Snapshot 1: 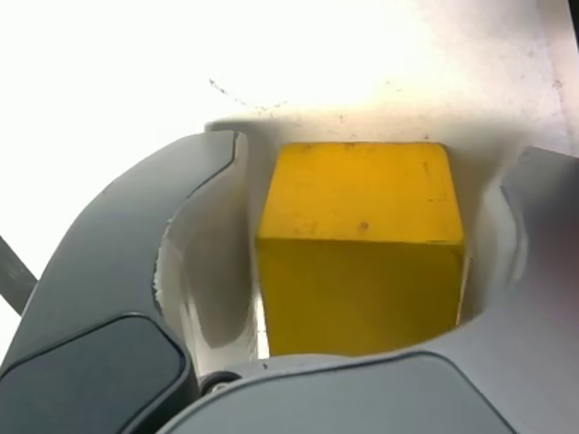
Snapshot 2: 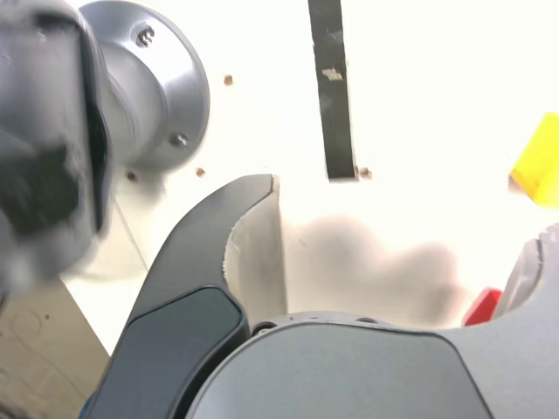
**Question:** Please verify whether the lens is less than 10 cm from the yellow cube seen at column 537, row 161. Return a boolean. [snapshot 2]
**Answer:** false

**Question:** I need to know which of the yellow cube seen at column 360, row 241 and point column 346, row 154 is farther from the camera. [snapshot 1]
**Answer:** point column 346, row 154

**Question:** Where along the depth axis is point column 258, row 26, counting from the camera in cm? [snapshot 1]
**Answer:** 12.5 cm

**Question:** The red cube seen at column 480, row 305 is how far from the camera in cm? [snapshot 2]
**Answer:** 25.3 cm

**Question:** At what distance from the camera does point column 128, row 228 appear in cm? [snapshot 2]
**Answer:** 29.4 cm

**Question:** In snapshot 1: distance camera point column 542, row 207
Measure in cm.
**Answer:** 8.5 cm

